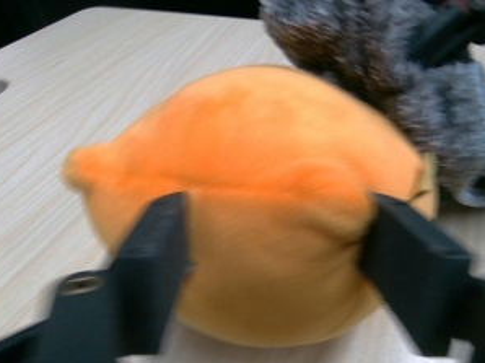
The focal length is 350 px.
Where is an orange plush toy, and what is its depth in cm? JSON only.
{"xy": [279, 152], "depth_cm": 9.0}
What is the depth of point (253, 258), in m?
0.091
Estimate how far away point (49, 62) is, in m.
0.404
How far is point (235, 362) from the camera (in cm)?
15.7
